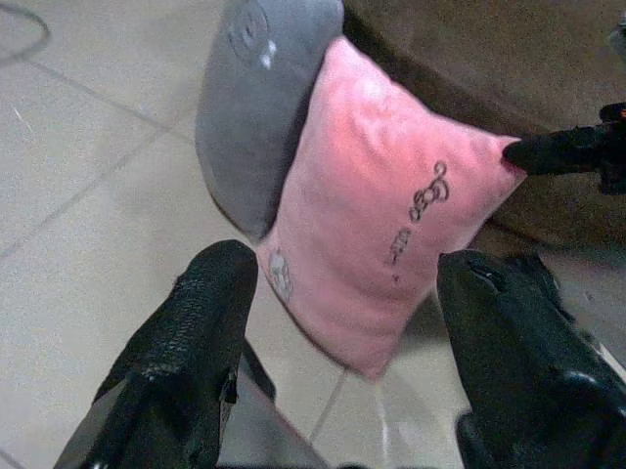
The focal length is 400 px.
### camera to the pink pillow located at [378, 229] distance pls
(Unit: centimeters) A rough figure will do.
Looks like 45 centimeters.

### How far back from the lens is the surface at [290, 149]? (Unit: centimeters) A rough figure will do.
57 centimeters, roughly.

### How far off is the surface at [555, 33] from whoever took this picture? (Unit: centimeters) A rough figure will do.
It's 40 centimeters away.

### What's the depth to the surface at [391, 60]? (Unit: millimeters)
Looks like 486 millimeters.

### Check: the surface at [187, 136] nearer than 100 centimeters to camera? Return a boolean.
true

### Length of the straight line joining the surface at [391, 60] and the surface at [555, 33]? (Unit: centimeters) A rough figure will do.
Estimated: 17 centimeters.

